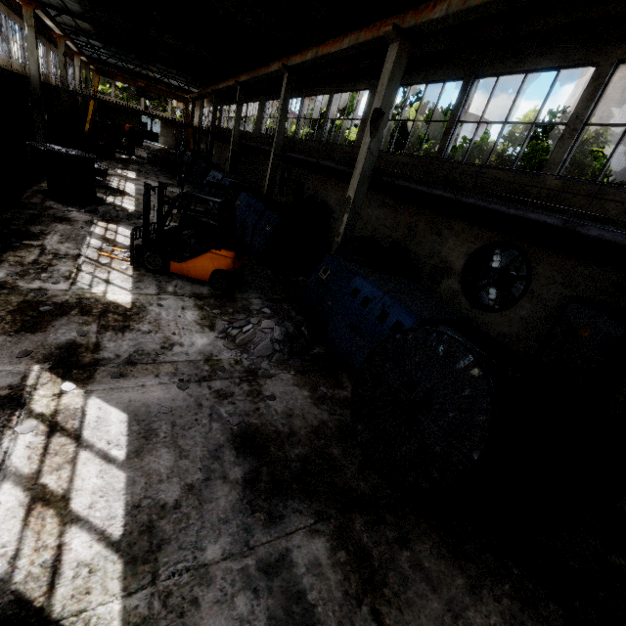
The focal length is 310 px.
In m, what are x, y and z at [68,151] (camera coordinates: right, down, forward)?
(-9.65, -6.40, 12.38)

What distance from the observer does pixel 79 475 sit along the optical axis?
3.50 metres

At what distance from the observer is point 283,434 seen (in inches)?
187

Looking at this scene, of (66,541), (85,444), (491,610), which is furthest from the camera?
(85,444)

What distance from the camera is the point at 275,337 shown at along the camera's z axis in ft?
21.6

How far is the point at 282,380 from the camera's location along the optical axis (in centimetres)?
588

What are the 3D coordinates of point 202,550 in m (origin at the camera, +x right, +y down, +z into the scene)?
(-1.11, 2.40, 3.17)

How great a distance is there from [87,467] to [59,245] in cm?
756

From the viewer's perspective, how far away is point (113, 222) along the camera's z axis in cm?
1153

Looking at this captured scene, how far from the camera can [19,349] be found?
193 inches

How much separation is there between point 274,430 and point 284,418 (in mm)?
326

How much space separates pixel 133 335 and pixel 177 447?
2820mm

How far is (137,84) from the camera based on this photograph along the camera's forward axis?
117ft

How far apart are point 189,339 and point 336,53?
1290cm

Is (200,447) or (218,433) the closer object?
(200,447)

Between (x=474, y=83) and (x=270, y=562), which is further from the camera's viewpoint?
(x=474, y=83)

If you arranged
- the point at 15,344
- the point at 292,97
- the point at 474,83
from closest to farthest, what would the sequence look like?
1. the point at 15,344
2. the point at 474,83
3. the point at 292,97

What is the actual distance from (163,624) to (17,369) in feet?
13.3

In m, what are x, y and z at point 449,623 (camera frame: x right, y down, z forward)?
(1.37, 3.12, 3.15)

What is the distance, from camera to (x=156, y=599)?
276 centimetres

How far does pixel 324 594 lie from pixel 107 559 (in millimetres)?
2093

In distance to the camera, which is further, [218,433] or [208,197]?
[208,197]

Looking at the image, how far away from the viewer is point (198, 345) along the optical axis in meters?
6.18
